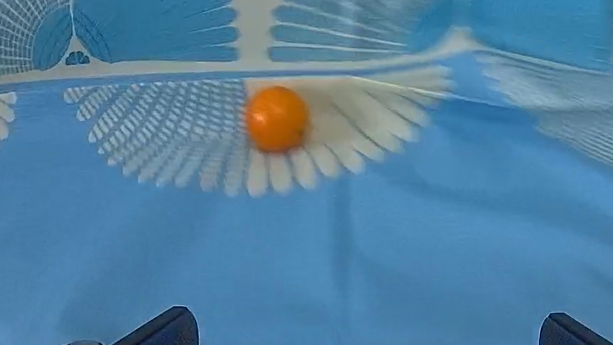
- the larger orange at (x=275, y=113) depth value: 11.4 inches
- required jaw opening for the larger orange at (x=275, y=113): 1.4 inches
